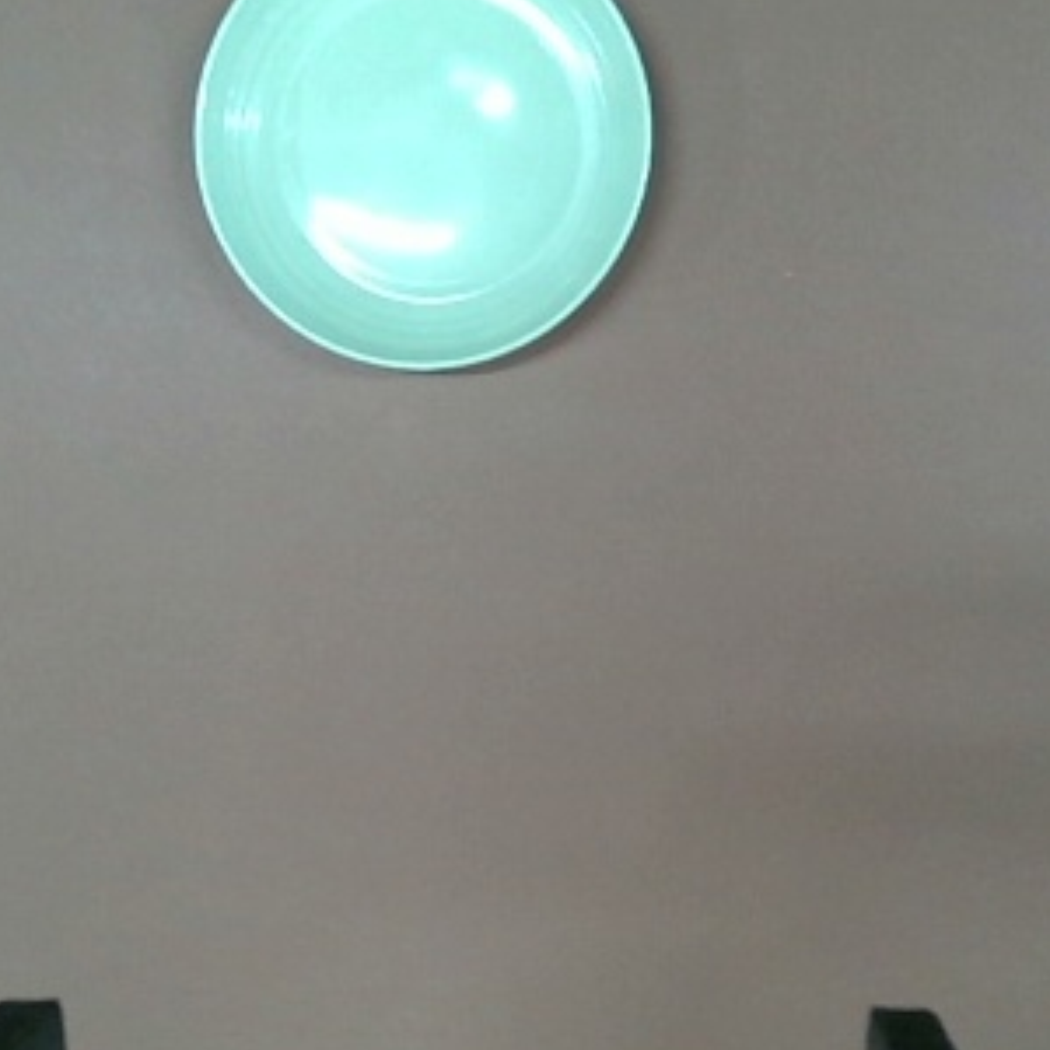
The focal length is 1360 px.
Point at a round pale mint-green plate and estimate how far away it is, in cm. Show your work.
Location: (425, 120)
Endpoints: (197, 134), (649, 134)
Apparent size = 649 - 197 = 452 px
True size ≈ 19.7 cm
Depth = focal length · true size / apparent size = 1360 · 19.7 / 452 = 59.3 cm
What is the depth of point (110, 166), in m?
0.619
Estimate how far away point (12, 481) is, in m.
0.639
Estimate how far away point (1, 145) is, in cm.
62.0
